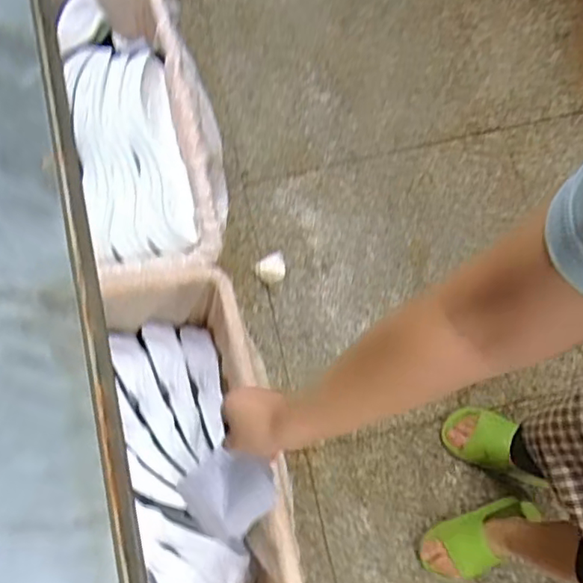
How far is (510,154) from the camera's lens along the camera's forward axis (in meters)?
1.357

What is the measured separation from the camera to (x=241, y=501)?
1.985 feet

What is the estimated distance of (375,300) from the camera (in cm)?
126.7

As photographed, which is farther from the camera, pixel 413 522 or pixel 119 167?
pixel 413 522

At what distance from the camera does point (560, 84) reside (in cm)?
138.9

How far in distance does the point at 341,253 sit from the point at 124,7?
2.100 feet

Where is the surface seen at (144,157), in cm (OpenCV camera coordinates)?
(-19.3, -17.5, 76.8)

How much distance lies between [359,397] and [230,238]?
88.6 centimetres

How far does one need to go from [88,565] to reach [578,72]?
5.002 ft

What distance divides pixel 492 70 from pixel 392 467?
3.140ft

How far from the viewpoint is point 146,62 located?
2.704ft

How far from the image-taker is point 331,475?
1.130 m

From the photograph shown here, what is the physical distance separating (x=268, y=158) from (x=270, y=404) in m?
0.910

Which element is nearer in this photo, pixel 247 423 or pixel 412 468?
pixel 247 423

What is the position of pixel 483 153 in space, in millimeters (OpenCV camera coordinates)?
(442, -316, 1359)

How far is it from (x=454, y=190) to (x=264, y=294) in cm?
49.1

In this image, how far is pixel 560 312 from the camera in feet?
1.034

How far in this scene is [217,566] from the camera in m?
0.737

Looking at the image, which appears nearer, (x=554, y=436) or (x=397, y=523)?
(x=554, y=436)

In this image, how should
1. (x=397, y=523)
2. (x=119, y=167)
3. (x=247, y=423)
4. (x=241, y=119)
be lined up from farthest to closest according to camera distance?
1. (x=241, y=119)
2. (x=397, y=523)
3. (x=119, y=167)
4. (x=247, y=423)

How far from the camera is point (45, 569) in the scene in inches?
9.64

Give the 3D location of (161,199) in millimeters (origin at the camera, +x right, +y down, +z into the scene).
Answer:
(-172, -121, 771)

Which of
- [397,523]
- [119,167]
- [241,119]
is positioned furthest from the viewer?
[241,119]
